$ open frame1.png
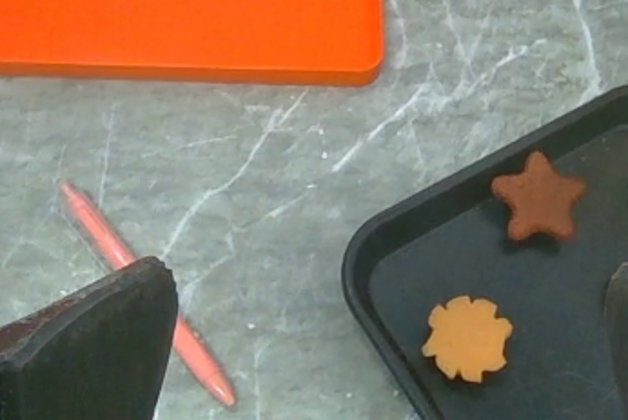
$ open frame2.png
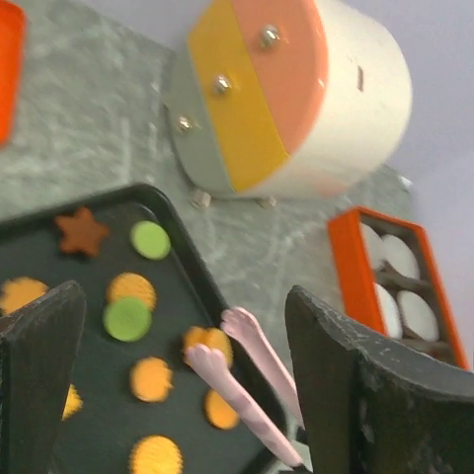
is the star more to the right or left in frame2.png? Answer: left
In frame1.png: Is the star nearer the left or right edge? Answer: right
